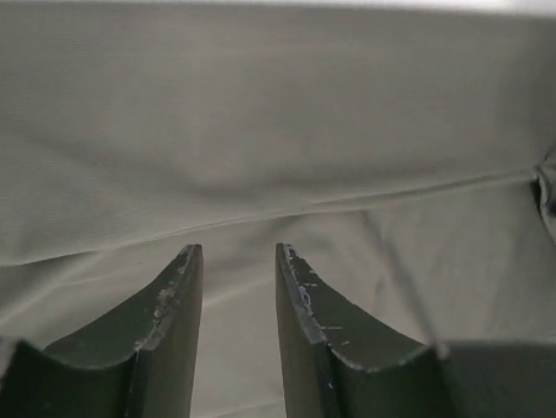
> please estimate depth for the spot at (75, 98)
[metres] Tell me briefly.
Roughly 0.183 m from the viewpoint.
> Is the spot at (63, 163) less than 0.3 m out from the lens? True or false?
true
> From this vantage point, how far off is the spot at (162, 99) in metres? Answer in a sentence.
The spot at (162, 99) sits about 0.200 m away.
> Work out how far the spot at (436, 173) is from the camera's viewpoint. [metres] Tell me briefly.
Around 0.291 m.
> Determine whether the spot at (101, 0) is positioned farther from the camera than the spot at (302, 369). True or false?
true
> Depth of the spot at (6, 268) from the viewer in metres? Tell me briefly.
Approximately 0.189 m.
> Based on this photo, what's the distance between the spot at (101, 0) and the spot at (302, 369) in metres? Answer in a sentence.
It comes to 0.162 m.
